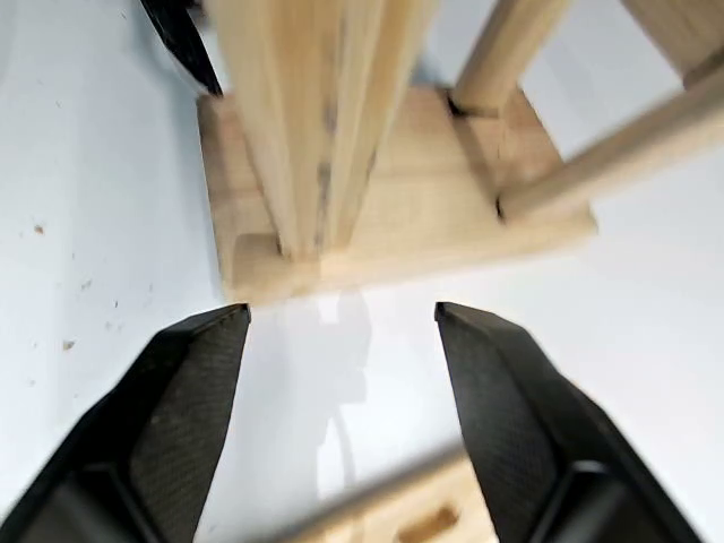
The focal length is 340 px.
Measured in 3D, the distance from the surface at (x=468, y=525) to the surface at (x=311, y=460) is 8.2cm.
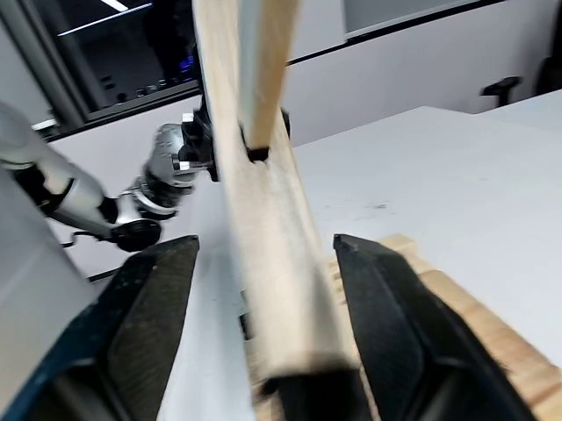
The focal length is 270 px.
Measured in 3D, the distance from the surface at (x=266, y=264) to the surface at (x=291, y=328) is 2.5cm.
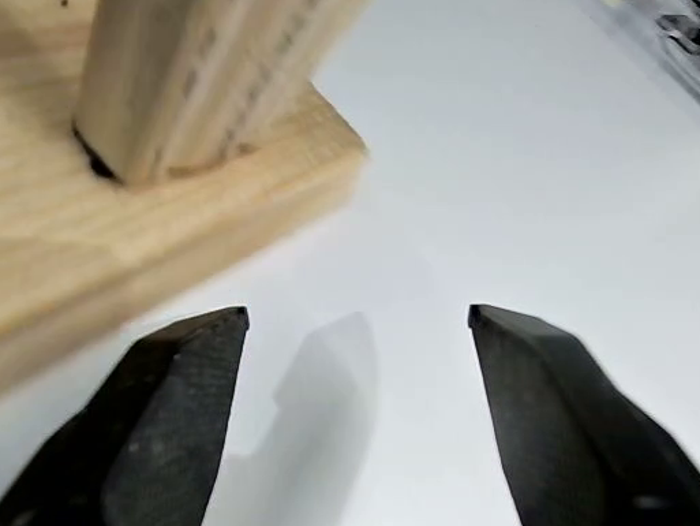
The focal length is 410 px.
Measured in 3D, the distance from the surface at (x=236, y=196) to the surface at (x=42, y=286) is 4.8cm.
